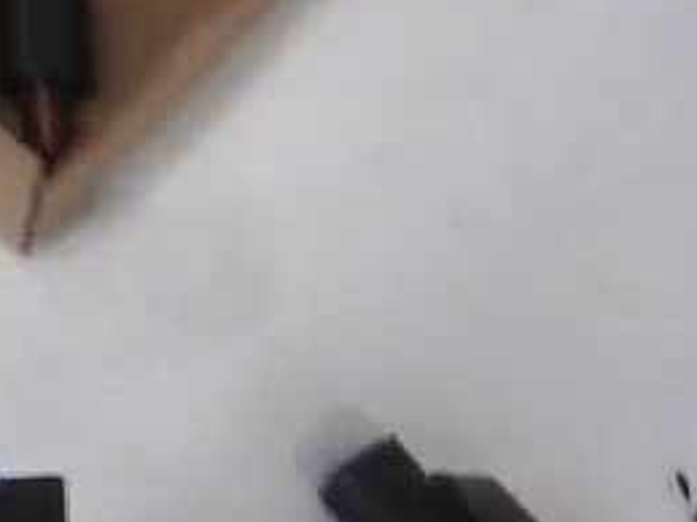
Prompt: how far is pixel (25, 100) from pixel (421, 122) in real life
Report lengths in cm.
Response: ~8.0 cm

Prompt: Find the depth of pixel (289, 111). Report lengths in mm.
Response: The camera is 261 mm from pixel (289, 111).

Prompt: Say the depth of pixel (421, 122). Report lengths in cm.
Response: That's 26.9 cm.

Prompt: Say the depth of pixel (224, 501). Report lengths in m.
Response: About 0.241 m.

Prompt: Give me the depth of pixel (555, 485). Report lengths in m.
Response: Pixel (555, 485) sits about 0.260 m away.

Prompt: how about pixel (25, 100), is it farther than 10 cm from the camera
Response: yes

